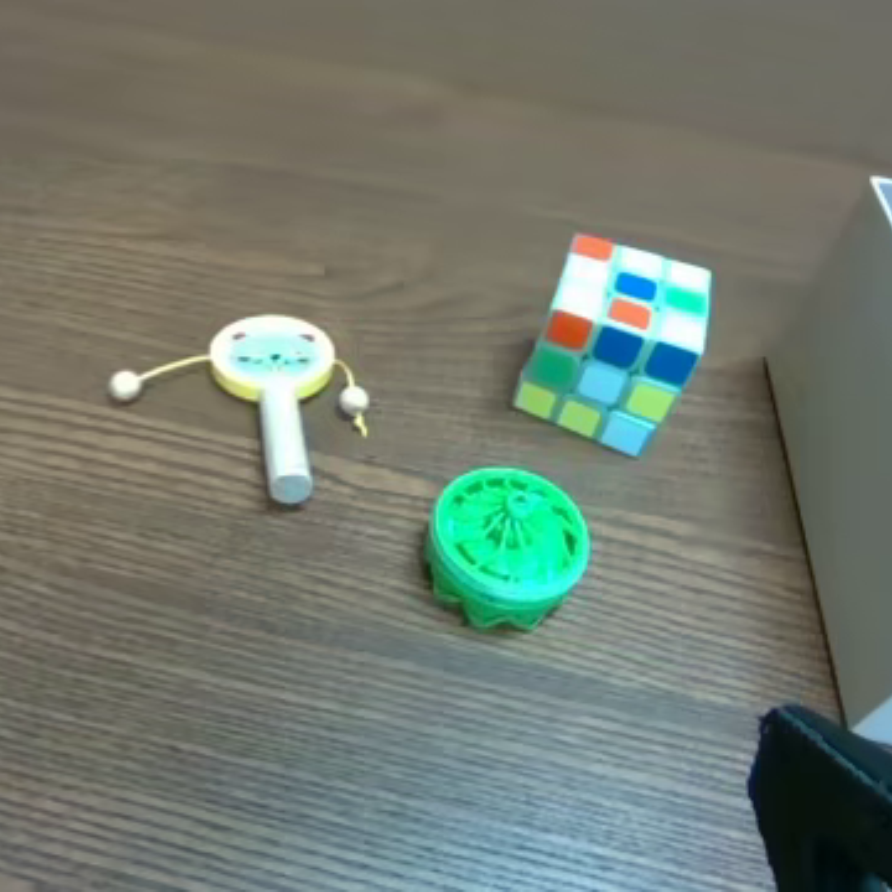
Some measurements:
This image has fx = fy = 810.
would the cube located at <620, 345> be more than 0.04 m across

Yes.

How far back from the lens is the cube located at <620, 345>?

About 0.292 m.

